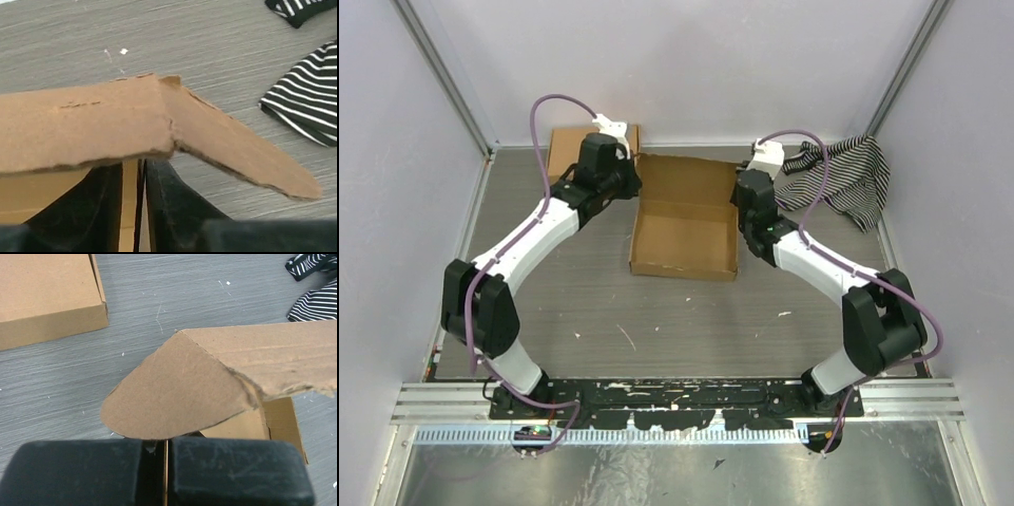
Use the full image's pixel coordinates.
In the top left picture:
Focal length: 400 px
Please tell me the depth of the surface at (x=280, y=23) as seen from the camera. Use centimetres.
The distance between the lens and the surface at (x=280, y=23) is 41.2 cm.

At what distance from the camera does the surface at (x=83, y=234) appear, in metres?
The estimated depth of the surface at (x=83, y=234) from the camera is 0.071 m.

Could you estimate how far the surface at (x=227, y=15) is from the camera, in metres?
The surface at (x=227, y=15) is at a depth of 0.421 m.

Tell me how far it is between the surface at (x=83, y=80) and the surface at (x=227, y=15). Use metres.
Measured point to point, the surface at (x=83, y=80) and the surface at (x=227, y=15) are 0.166 m apart.

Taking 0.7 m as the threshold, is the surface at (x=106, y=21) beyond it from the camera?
No.

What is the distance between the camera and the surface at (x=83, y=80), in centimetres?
The range from the camera to the surface at (x=83, y=80) is 40.1 cm.

